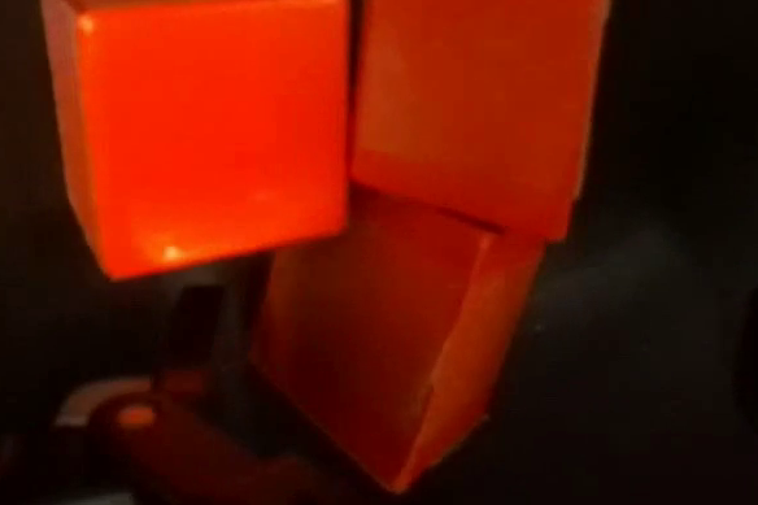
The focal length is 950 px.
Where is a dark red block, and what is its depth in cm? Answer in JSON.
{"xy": [383, 329], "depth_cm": 14.3}
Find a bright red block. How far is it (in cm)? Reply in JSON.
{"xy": [221, 120], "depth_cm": 12.3}
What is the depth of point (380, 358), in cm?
14.4
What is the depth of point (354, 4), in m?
0.152
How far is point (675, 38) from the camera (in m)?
0.158
